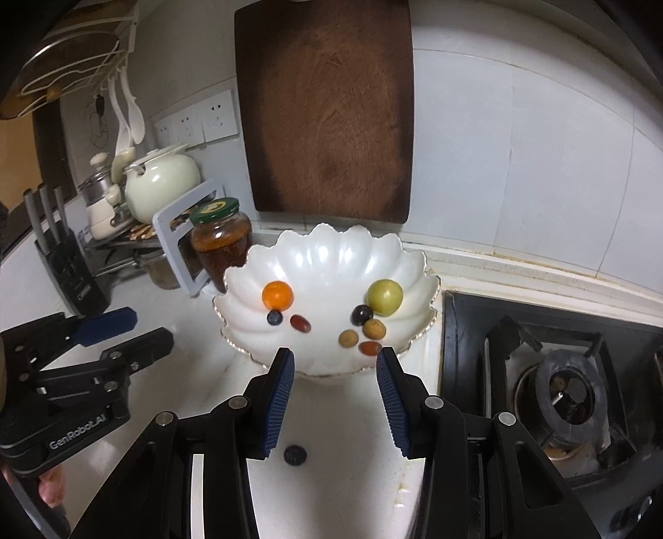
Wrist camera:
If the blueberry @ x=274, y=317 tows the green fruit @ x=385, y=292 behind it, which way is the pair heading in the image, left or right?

left

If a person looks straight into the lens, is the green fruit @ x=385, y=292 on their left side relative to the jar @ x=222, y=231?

yes

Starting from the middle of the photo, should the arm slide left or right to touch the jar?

left

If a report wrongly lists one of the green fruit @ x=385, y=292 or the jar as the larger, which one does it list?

the green fruit

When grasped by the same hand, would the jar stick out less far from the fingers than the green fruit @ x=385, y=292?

no

